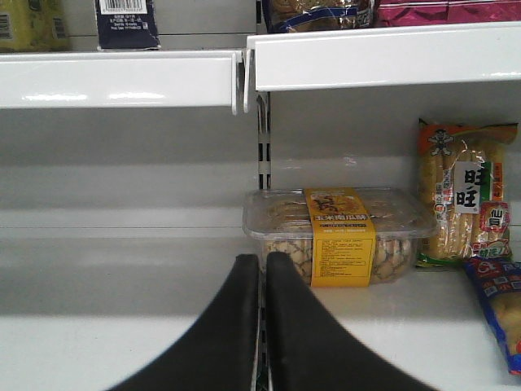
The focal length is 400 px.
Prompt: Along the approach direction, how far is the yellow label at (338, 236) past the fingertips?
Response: 31.6 centimetres

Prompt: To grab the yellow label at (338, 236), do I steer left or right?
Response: right

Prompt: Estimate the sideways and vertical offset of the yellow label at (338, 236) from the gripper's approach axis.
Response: right: 9.5 centimetres and down: 16.0 centimetres

